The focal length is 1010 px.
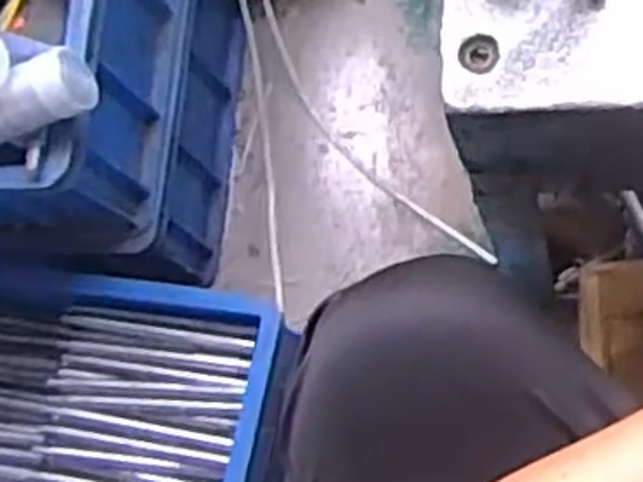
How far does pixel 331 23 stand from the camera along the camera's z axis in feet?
3.458

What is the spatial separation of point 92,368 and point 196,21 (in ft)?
1.046

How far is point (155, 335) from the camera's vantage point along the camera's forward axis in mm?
891

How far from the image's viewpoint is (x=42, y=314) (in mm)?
992

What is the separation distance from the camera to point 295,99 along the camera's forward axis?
1.034 m

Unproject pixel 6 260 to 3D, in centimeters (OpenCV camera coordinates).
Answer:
(-25.2, 1.7, 93.5)

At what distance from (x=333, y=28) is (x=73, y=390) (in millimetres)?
427

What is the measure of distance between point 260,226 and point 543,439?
59.2 cm

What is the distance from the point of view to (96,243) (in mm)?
931

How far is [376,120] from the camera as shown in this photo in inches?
39.81

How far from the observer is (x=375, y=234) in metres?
0.973

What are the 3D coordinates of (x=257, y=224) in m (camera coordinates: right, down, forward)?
(-0.055, -0.016, 1.013)

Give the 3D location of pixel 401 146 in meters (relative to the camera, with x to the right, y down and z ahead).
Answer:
(0.081, -0.093, 0.999)

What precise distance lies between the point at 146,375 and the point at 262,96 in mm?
308

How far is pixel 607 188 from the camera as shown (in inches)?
34.20

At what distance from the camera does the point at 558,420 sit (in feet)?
1.484
